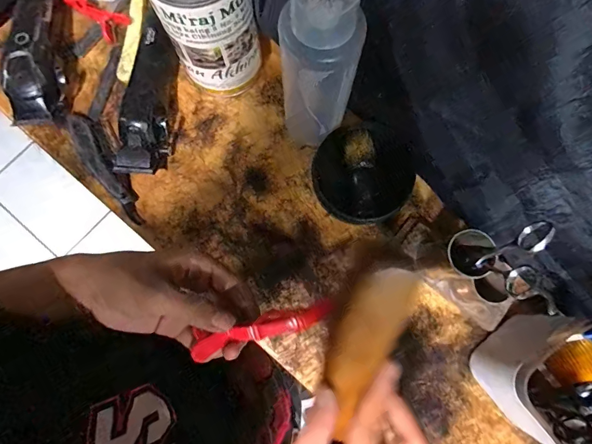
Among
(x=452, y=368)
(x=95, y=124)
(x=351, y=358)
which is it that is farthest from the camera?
(x=95, y=124)

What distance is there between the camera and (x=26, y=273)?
12.11 inches

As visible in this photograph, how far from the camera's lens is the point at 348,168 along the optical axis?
0.38m

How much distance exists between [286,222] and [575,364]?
280 millimetres

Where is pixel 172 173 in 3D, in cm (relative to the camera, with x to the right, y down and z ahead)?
(-13.3, -5.3, 40.5)

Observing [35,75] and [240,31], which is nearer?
[240,31]

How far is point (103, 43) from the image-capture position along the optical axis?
0.43 meters

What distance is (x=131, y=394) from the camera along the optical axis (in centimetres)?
27.0

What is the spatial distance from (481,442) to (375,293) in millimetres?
251

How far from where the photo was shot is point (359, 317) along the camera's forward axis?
23.0cm

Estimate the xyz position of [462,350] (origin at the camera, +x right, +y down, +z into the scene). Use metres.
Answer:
(0.165, 0.127, 0.370)

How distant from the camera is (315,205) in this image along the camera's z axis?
0.40 m

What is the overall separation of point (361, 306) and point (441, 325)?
19.0cm

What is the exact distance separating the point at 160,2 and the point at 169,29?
0.100 ft

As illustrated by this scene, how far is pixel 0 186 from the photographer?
1.36 meters

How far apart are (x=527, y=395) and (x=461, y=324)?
0.344ft

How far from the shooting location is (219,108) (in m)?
0.42

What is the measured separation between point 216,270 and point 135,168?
162mm

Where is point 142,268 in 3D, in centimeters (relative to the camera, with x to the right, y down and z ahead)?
(-11.6, 3.5, 28.5)

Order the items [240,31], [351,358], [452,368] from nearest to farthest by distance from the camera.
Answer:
[351,358], [240,31], [452,368]

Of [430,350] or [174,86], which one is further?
[174,86]

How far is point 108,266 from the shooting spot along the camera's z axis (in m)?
0.28
